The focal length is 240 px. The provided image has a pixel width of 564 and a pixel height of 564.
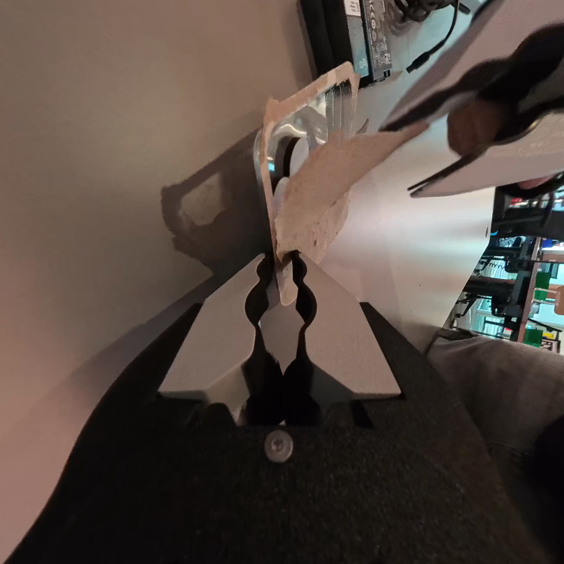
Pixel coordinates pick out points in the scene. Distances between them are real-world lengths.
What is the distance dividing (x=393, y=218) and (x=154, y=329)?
11.75 inches

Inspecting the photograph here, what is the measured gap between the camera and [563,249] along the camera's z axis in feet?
10.754

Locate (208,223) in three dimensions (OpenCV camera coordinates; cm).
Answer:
(-4.3, -3.4, 13.9)

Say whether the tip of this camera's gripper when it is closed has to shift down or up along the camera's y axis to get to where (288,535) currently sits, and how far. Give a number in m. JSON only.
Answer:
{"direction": "down", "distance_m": 0.056}

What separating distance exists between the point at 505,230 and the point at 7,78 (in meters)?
2.521

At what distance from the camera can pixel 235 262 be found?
0.156m

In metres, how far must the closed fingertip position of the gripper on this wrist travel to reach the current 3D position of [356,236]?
0.133

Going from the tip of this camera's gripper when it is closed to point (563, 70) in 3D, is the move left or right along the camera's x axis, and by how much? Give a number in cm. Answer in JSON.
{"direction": "right", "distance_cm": 12.5}

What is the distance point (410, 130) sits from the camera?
107 millimetres

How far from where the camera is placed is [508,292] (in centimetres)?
266.7

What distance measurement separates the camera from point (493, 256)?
3510mm

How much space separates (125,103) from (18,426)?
14.4cm

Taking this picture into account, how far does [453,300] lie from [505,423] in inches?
13.83

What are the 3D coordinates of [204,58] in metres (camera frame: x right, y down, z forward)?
(-0.041, -0.118, 0.125)

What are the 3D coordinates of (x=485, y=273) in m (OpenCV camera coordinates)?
(3.482, -0.149, 4.056)

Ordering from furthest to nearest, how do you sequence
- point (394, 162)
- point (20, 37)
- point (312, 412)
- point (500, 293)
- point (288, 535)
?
point (500, 293), point (394, 162), point (312, 412), point (20, 37), point (288, 535)

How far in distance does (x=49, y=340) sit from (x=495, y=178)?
0.200 m

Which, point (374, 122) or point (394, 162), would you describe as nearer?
point (374, 122)

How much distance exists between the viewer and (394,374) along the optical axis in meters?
0.069

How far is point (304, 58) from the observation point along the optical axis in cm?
17.1

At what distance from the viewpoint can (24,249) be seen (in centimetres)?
9.1

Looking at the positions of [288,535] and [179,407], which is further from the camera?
[179,407]

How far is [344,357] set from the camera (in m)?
0.074

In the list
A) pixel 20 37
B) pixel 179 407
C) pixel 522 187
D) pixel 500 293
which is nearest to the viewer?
pixel 179 407

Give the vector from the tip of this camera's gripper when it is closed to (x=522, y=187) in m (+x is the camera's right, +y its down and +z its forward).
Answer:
(0.160, -0.049, 0.005)

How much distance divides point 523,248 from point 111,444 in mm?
4225

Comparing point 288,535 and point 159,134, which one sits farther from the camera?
point 159,134
